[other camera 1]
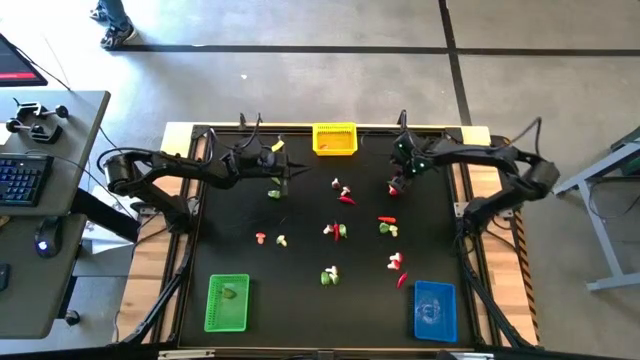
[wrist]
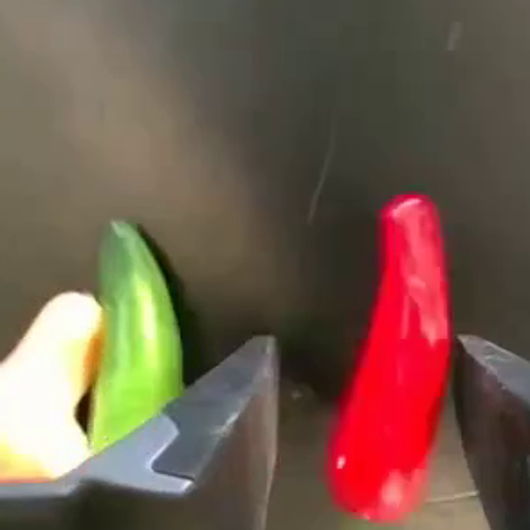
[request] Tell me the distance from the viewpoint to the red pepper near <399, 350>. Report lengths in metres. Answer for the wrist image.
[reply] About 0.10 m from the camera.
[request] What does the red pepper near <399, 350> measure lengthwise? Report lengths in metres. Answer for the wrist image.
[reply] 0.06 m.
